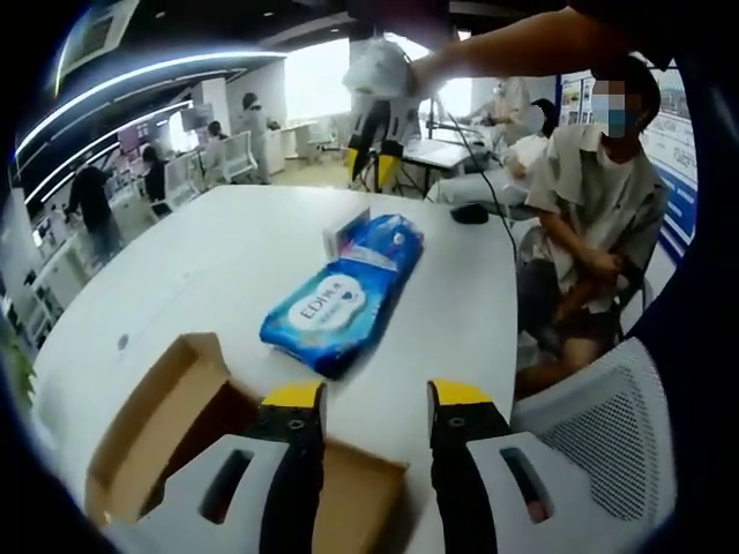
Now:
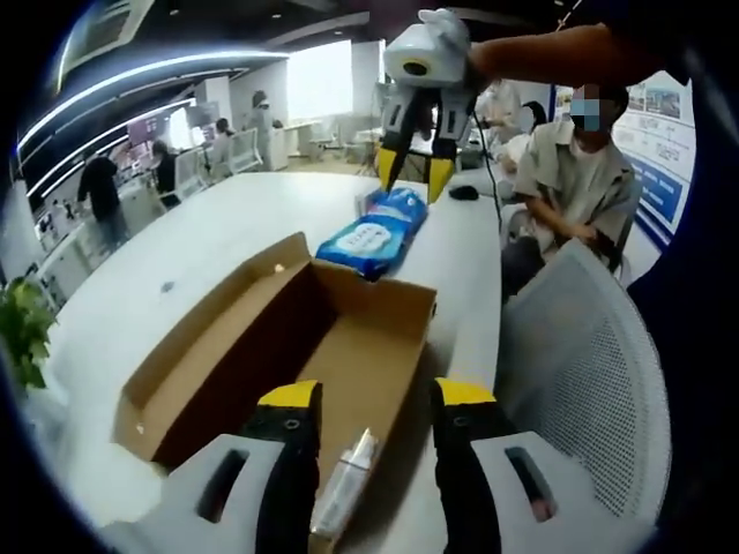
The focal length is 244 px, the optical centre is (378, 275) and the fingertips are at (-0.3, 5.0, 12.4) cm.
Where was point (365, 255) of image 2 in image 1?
[324, 339]
